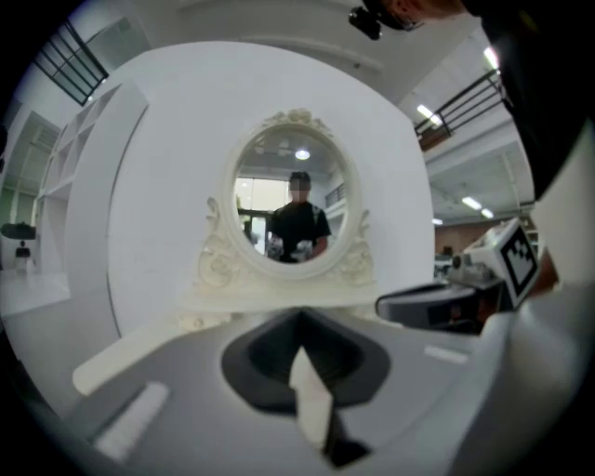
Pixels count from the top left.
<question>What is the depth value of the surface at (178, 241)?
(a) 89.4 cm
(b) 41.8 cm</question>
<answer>b</answer>
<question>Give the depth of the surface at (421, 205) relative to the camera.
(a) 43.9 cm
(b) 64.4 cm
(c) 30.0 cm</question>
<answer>b</answer>
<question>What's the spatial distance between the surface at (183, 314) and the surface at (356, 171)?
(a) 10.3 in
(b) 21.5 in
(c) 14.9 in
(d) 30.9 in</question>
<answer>d</answer>
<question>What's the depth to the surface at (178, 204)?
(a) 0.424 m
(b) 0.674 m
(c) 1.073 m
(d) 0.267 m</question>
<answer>a</answer>
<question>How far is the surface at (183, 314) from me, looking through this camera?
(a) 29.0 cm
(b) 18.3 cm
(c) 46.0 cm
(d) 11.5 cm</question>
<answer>a</answer>
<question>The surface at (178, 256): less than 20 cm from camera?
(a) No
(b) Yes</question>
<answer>a</answer>
